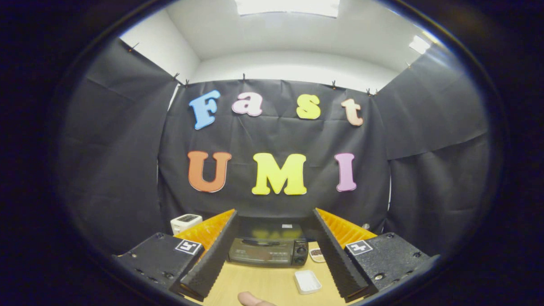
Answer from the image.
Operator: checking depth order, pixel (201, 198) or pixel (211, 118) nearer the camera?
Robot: Pixel (201, 198).
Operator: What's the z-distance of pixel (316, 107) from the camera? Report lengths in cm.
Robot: 106.2cm.
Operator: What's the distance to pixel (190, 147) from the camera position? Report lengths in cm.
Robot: 93.5cm.
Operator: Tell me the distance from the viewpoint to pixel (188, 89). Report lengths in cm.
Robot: 106.6cm.
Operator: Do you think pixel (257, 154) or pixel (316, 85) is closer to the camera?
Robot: Pixel (257, 154).
